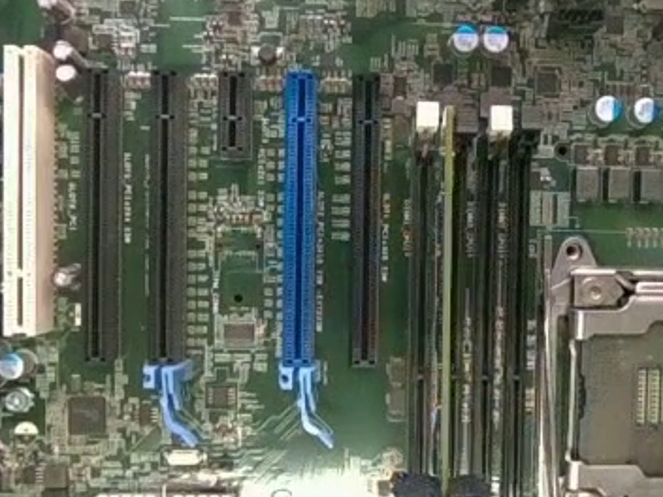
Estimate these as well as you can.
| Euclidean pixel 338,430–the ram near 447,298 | 6 centimetres |
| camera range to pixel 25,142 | 23 centimetres |
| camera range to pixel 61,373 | 24 centimetres |
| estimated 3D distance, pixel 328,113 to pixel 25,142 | 9 centimetres |
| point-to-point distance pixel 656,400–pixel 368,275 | 10 centimetres |
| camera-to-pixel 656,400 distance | 23 centimetres |
